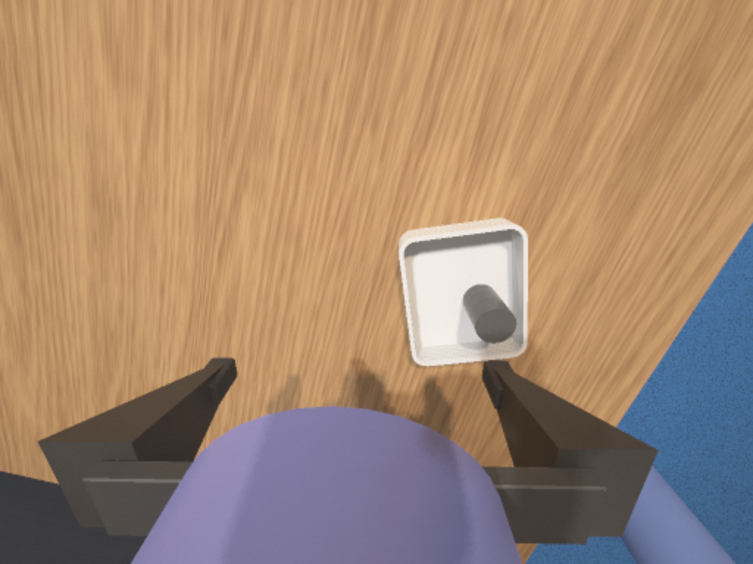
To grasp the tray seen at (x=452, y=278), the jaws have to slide right.
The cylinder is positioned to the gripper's right.
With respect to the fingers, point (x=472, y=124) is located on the right.
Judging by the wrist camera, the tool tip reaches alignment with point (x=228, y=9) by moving up.
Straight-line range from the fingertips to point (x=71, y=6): 29.5cm.
